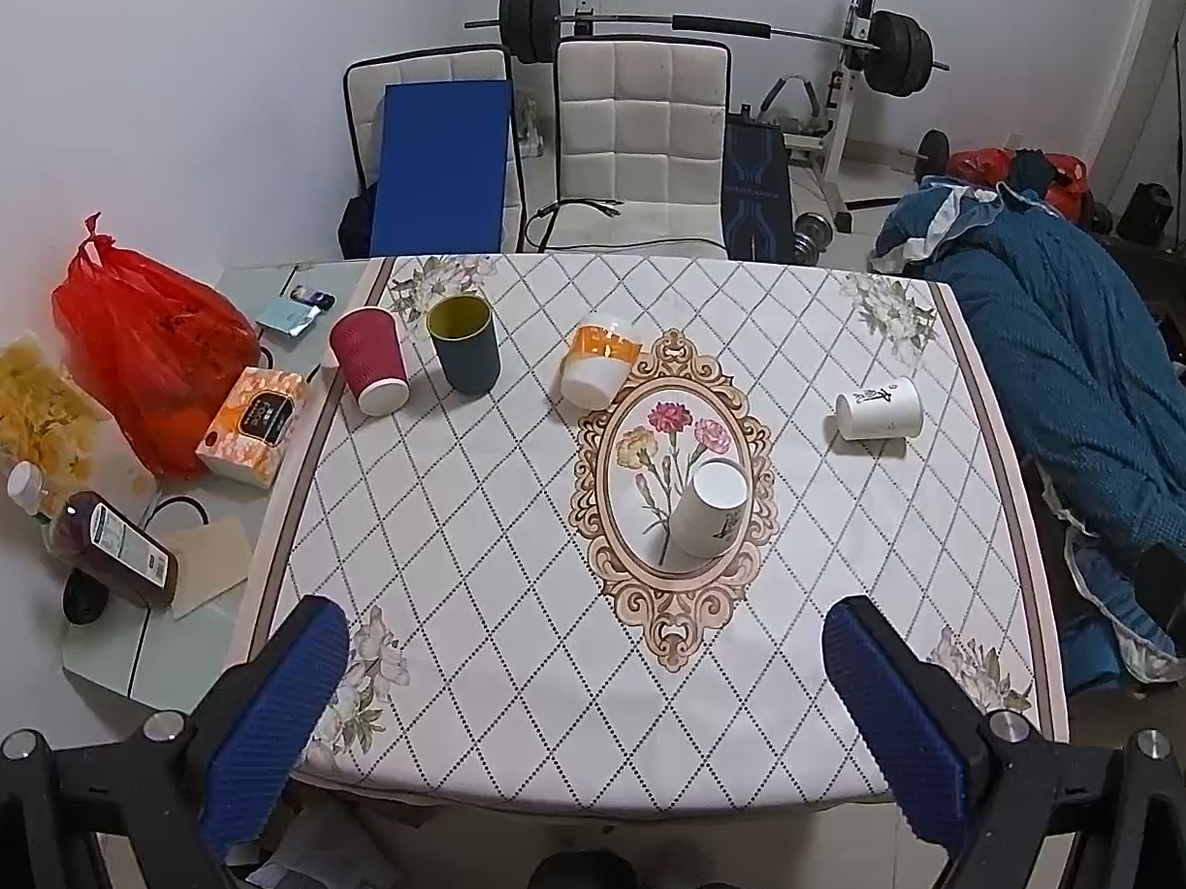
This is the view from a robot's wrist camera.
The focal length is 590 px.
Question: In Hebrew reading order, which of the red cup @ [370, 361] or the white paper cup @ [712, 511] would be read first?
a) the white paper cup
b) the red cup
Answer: a) the white paper cup

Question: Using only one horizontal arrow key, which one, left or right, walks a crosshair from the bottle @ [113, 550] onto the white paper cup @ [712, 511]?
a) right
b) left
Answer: a) right

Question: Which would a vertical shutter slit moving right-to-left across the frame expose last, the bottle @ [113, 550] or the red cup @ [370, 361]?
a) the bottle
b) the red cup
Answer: a) the bottle

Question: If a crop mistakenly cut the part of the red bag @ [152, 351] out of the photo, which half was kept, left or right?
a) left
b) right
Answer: b) right

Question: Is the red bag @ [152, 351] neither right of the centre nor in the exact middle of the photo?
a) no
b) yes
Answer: b) yes

